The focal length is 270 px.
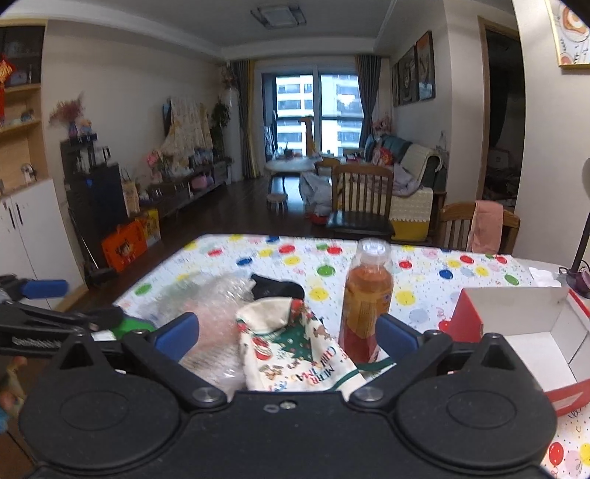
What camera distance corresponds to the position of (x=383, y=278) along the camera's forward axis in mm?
326

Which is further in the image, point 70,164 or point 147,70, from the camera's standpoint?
point 147,70

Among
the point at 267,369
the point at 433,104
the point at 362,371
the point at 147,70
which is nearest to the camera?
the point at 267,369

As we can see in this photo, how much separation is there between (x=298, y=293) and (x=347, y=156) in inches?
167.61

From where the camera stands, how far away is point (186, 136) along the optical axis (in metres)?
3.46

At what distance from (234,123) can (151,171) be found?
209.3 centimetres

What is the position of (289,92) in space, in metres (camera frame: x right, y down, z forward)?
(-0.001, -2.957, 4.496)

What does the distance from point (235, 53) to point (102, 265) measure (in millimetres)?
4022

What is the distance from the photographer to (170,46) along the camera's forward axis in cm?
266.9

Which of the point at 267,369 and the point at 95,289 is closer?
the point at 267,369

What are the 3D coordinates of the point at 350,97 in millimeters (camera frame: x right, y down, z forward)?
(1093, -2752, 4286)

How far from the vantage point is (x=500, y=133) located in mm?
2998

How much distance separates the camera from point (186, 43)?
2824 mm

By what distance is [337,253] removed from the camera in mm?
710

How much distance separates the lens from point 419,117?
247.8 centimetres

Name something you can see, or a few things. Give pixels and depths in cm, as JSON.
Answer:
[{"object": "bubble wrap", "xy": [210, 306], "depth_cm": 37.6}, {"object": "Christmas-print cloth", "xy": [295, 343], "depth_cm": 35.7}]

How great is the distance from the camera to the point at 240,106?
4443 millimetres

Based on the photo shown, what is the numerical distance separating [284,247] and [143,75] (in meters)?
3.29
